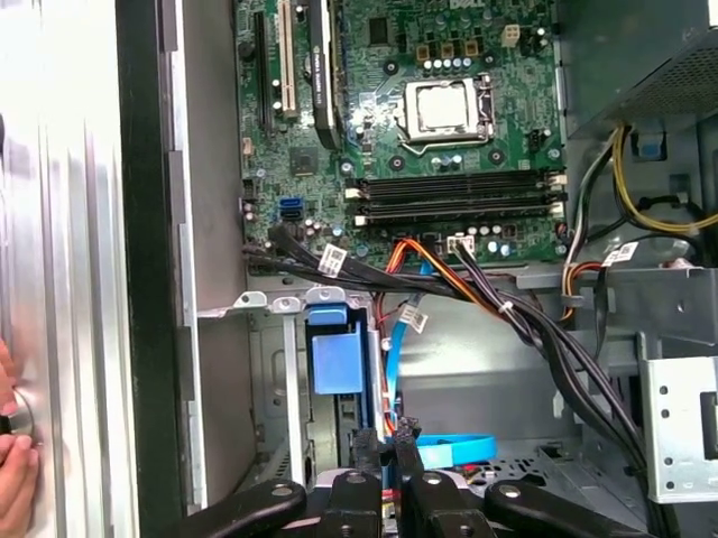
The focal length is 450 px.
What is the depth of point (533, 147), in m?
0.326
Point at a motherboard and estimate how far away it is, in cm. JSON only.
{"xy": [399, 118], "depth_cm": 33.7}
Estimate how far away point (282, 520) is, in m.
0.099
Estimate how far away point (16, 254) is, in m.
0.369
